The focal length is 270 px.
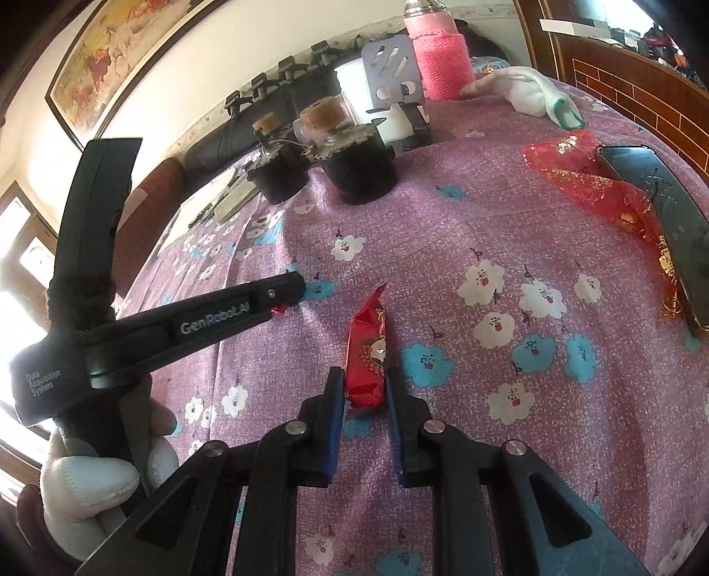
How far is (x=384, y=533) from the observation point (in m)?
0.087

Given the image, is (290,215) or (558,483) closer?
(558,483)

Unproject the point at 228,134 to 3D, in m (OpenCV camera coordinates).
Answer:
(-0.723, -0.921, 1.139)

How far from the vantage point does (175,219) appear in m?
0.523

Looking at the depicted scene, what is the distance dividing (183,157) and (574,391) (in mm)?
2125

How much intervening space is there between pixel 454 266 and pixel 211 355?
0.629ft

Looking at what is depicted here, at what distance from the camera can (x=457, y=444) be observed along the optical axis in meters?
0.070

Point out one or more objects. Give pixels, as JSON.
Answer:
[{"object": "phone", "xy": [665, 212]}]

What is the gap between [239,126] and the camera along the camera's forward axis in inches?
43.84

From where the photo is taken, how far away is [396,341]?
13.9 centimetres

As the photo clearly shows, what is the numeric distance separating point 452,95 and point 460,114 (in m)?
0.058

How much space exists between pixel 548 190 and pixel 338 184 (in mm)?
165

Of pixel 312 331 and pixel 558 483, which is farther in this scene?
pixel 312 331

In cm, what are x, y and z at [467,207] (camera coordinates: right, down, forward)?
(6.8, -6.2, 15.8)

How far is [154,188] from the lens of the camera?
3.902 ft

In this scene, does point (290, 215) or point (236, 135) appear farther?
point (236, 135)

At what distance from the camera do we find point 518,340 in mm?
109

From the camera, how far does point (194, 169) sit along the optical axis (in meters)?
1.262
